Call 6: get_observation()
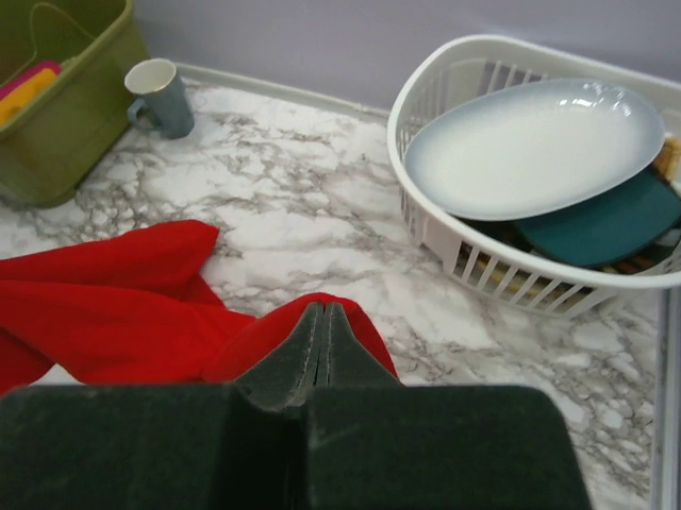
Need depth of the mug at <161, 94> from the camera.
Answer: Somewhere near 648 mm.
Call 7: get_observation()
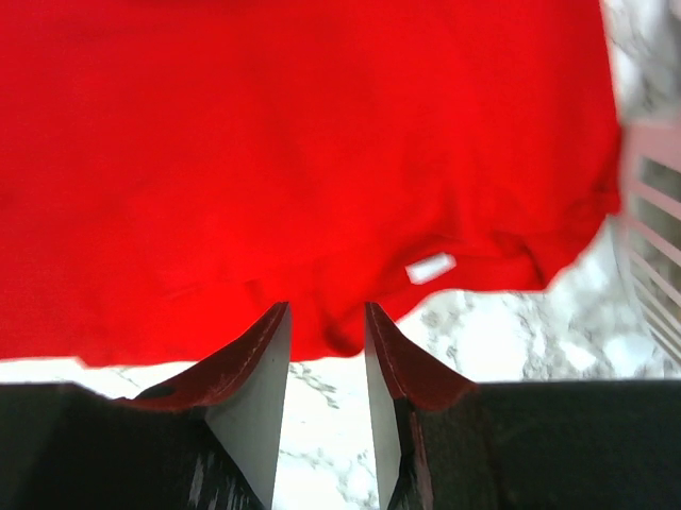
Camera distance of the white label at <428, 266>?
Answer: Its depth is about 258 mm.
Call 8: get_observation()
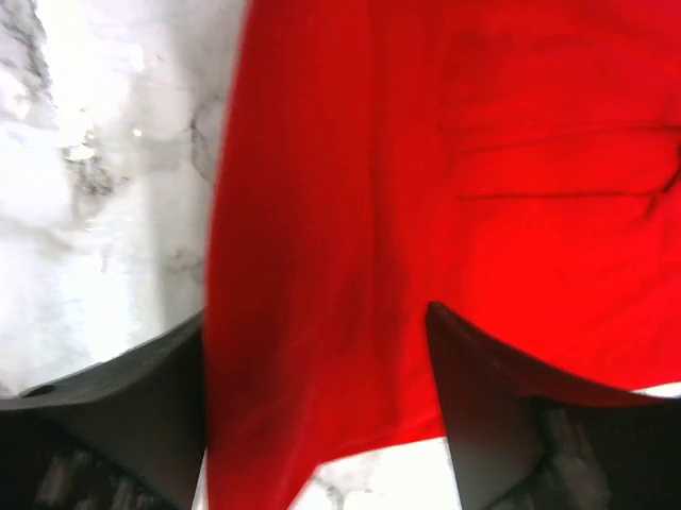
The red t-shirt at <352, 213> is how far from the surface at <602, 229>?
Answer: Somewhere around 131 mm.
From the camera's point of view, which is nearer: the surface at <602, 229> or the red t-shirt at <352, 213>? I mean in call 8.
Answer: The red t-shirt at <352, 213>, by the look of it.
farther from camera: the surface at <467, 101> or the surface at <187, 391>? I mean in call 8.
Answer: My answer is the surface at <467, 101>.
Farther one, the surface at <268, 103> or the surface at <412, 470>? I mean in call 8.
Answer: Farther: the surface at <412, 470>
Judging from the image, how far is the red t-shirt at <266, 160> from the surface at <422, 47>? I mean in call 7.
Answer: Around 96 mm.
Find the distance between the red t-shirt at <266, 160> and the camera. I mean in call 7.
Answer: It's 220 mm away.
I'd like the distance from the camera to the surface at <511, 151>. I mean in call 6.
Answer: The surface at <511, 151> sits about 518 mm away.
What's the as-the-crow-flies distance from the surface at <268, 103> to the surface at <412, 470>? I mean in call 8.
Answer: Estimated: 179 mm.
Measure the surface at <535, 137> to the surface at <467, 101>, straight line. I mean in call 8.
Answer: Around 39 mm.
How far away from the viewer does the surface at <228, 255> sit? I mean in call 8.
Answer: Looks like 142 mm.
